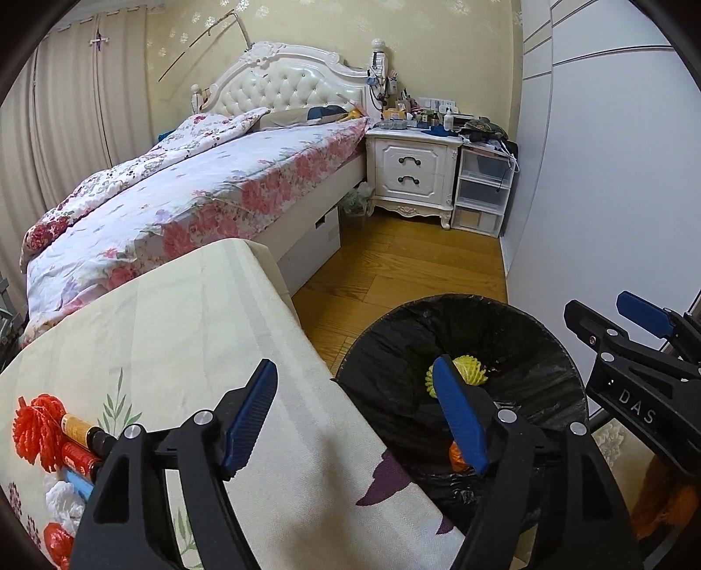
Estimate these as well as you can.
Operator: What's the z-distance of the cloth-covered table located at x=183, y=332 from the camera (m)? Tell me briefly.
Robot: Its depth is about 0.19 m.
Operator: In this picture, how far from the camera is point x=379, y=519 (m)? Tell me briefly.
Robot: Close to 0.10 m.
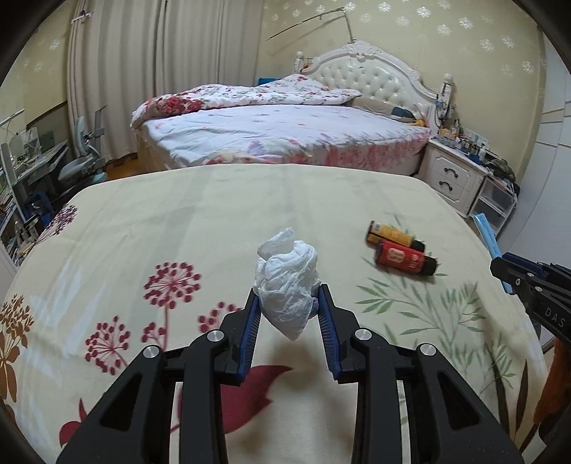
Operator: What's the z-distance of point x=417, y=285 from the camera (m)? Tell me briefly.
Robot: Its depth is about 0.20 m.
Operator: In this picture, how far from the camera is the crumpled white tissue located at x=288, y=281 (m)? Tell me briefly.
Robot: Close to 0.10 m.
